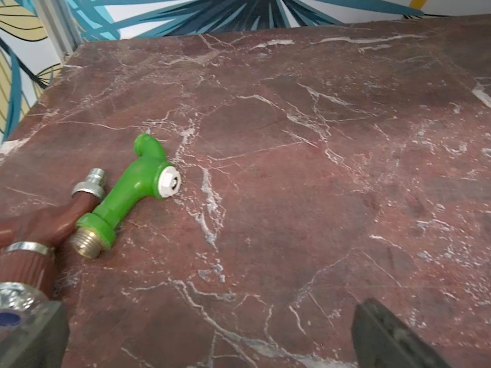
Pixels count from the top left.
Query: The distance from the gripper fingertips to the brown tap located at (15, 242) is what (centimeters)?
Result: 16.3 cm
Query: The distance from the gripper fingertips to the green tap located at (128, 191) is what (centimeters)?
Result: 14.0 cm
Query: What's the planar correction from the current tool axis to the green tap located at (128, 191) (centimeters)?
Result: left 6.0 cm; down 4.2 cm
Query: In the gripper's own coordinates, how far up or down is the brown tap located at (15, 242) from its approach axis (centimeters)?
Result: down 5.5 cm
